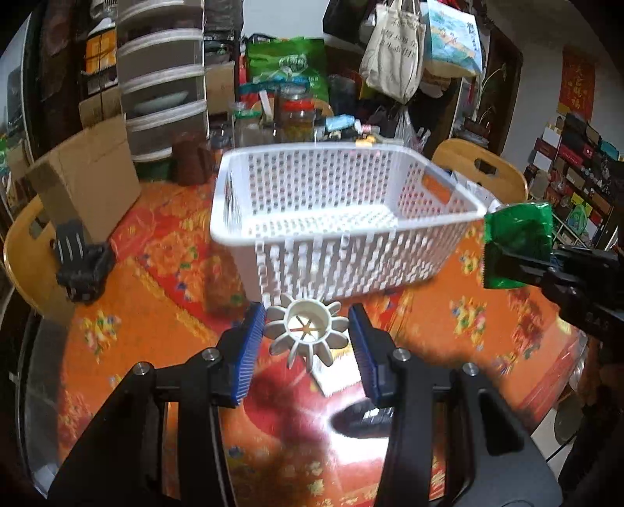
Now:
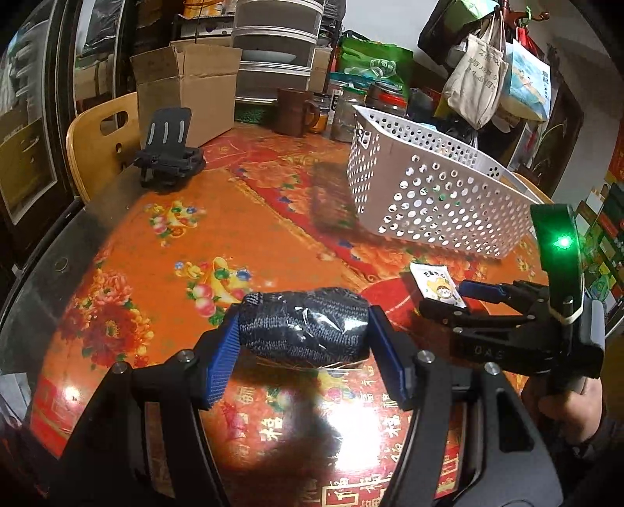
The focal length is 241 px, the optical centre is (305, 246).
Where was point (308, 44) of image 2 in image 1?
[192, 79]
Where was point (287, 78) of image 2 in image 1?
[181, 123]
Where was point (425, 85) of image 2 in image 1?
[346, 67]
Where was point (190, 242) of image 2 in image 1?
[115, 357]
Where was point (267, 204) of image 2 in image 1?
[167, 296]
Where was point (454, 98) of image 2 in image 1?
[373, 77]
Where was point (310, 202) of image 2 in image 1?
[204, 282]
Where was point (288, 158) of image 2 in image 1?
[188, 222]
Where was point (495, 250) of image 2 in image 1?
[420, 275]
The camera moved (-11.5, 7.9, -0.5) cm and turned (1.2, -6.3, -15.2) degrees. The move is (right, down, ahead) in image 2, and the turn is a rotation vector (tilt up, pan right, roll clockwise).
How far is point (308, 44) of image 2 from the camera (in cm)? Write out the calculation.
Same point in image 1: (192, 79)
Lens distortion: too large to triangulate
Estimated depth ≈ 46.5 cm
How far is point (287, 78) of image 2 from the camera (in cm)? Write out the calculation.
Same point in image 1: (181, 123)
Lens distortion: too large to triangulate
Estimated depth ≈ 50.2 cm
